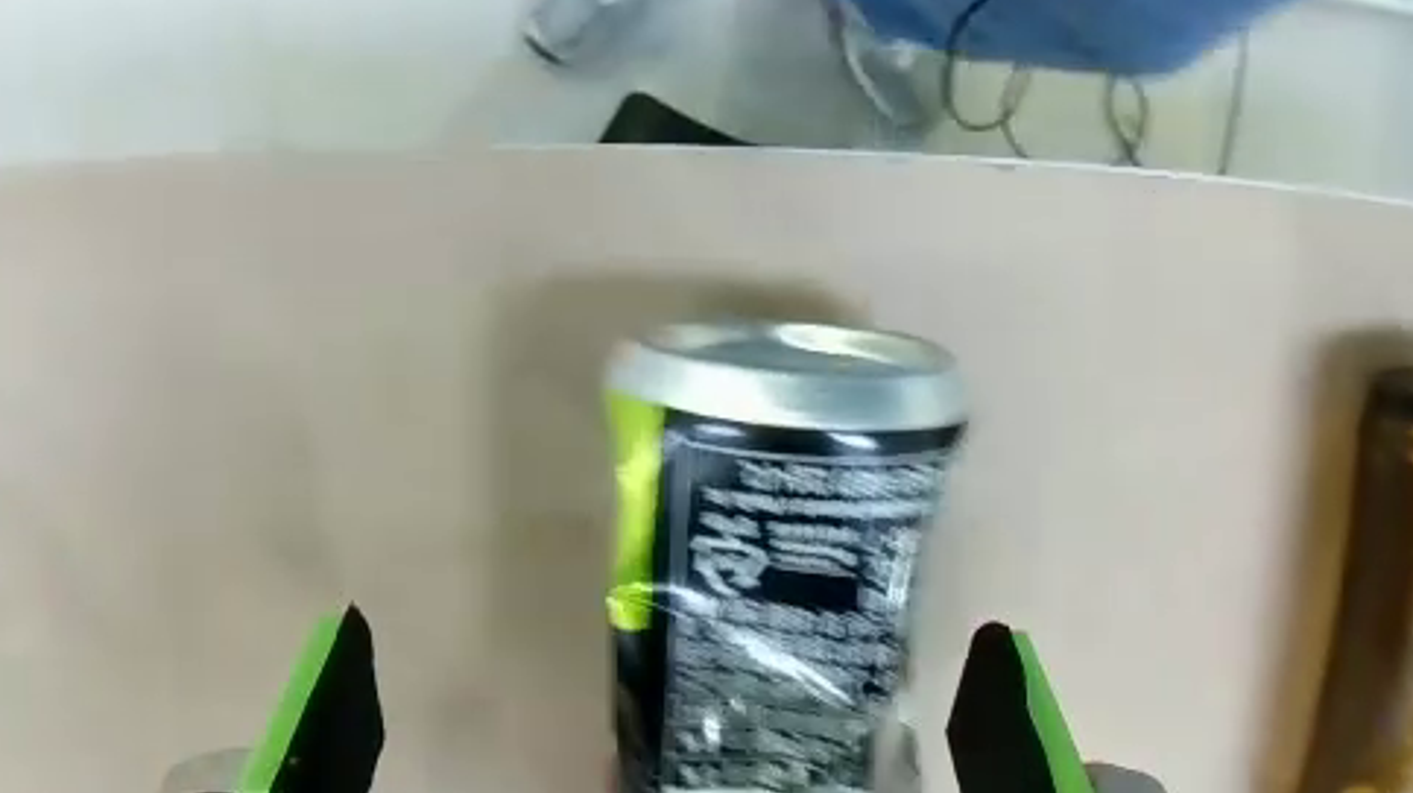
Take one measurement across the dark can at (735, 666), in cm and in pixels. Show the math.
True span ≈ 3.8 cm
Edges: (612, 665), (904, 669)
Apparent span = √((904 − 612)² + (669 − 665)²) = 292 px
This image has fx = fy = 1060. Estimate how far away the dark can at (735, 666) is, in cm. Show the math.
Depth = focal length × true span / apparent span = 1060 × 3.8 / 292 = 13.8 cm
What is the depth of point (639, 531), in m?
0.130
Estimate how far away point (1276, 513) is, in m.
0.186
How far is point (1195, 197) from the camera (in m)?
0.173
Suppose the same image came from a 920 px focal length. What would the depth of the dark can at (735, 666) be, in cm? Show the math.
Depth = focal length × true span / apparent span = 920 × 3.8 / 292 = 12.0 cm
